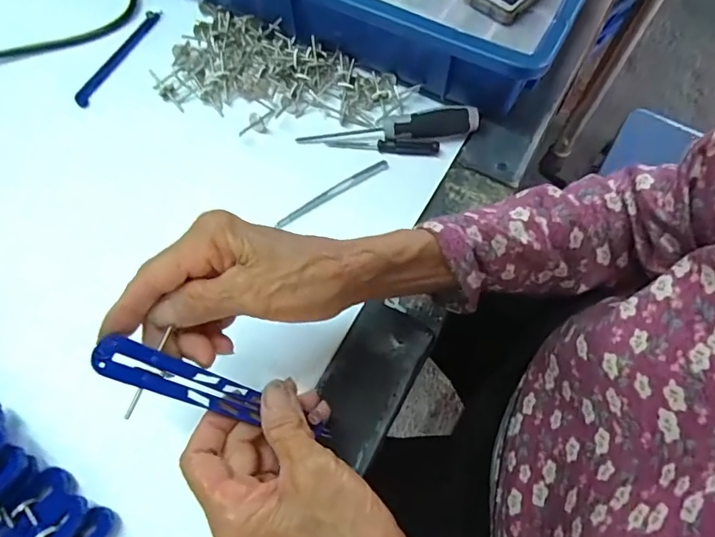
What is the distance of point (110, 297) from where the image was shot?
0.41m

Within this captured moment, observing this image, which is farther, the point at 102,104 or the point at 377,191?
the point at 102,104

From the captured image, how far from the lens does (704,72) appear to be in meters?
1.43

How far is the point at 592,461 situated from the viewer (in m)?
0.27

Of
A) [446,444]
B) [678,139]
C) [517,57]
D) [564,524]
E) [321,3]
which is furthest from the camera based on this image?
[678,139]

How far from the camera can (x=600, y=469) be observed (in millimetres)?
262

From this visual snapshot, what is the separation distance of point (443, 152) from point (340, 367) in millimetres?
202

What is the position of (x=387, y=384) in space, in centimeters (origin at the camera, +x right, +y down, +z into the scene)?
(1.9, 7.5, 31.7)

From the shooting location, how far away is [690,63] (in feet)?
4.65

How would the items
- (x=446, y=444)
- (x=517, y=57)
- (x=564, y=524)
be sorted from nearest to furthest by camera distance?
(x=564, y=524) < (x=517, y=57) < (x=446, y=444)

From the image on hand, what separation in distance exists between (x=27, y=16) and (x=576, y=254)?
65.9 centimetres

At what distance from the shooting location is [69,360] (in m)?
0.38

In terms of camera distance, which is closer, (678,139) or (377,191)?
(377,191)

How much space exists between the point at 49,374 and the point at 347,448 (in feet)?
0.78

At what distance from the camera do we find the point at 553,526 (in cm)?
27.6

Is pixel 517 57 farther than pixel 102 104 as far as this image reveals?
No

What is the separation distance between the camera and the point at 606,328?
10.49 inches

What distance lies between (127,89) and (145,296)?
0.928 feet

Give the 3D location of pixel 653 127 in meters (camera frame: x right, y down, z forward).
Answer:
(0.692, -0.331, 1.151)

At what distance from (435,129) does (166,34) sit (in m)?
0.28

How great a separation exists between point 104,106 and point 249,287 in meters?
0.32

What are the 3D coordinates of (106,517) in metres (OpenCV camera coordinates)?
(-0.147, 0.146, 0.289)

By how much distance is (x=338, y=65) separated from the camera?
17.66 inches
